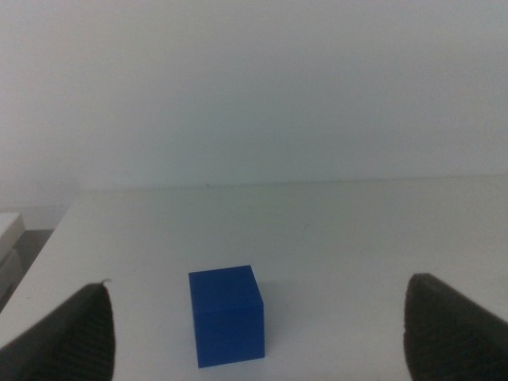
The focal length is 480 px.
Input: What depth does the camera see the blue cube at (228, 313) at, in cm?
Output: 32.7
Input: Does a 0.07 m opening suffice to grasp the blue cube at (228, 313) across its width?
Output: Yes.
